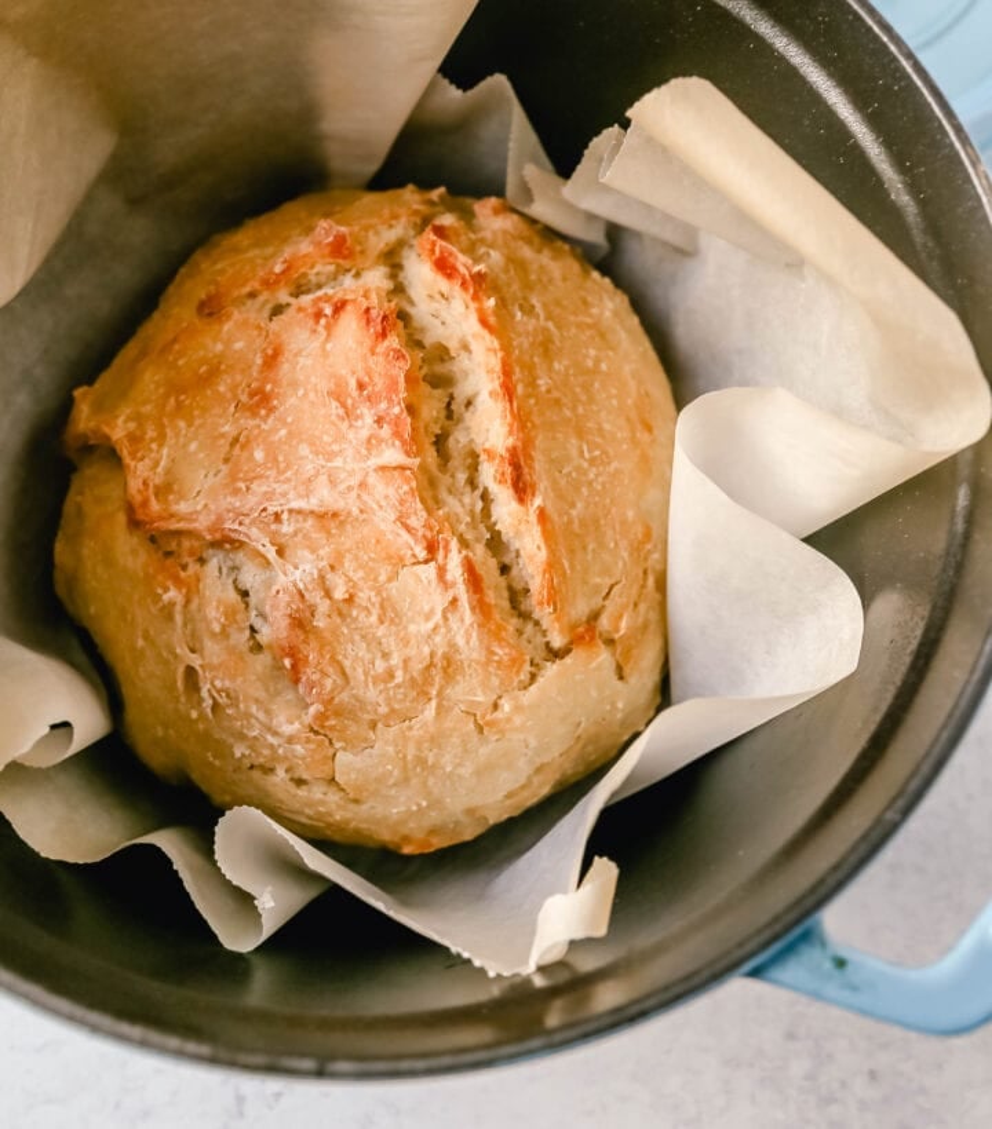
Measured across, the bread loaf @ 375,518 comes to 18.0 cm.
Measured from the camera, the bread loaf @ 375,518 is 50.6 cm away.
